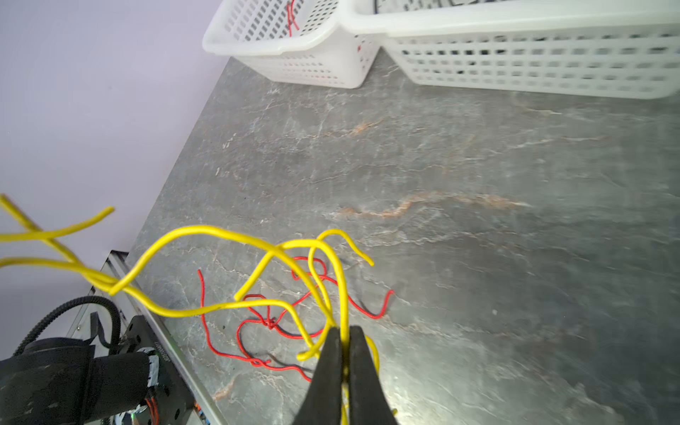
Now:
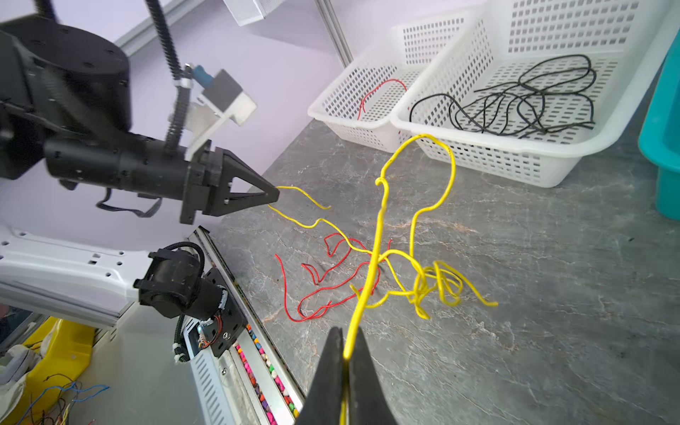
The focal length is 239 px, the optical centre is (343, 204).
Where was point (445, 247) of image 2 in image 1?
[476, 242]
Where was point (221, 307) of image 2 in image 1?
[152, 384]
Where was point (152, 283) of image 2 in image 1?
moved
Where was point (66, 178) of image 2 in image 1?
moved
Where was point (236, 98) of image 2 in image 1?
moved
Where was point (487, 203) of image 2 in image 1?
[536, 147]
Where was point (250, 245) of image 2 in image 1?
[178, 274]
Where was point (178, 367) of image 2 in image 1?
out of view
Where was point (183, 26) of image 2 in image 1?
out of view
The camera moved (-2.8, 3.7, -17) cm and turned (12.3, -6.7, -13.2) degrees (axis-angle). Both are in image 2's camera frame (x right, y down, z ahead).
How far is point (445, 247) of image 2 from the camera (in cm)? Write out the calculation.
Same point in image 1: (476, 242)
Lens distortion: small
Corrected for the turn = (476, 242) rotated by (-12.3, 6.7, 13.2) degrees = (507, 341)
Disparity in y = 341 − 247 = 94 px
Pixels from centre = 341 − 204 = 137 px
Depth = (focal length × move down − pixels from centre × move ahead) ÷ disparity = (239 × 3.7 − 137 × (-17)) ÷ 94 = (884.3 − (-2329)) ÷ 94 = 3213.3 ÷ 94 = 34.2 cm
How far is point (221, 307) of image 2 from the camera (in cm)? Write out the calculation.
Same point in image 1: (152, 384)
Lens distortion: small, but non-square pixels can throw off triangulation
Estimated depth ≈ 45.9 cm
